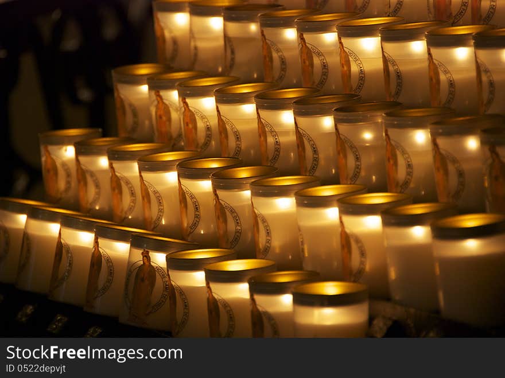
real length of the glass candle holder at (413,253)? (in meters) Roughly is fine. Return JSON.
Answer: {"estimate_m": 0.1}
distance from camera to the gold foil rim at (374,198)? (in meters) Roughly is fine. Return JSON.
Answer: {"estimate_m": 1.5}
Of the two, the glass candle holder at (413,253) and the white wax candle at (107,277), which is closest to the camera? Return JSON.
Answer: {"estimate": "glass candle holder"}
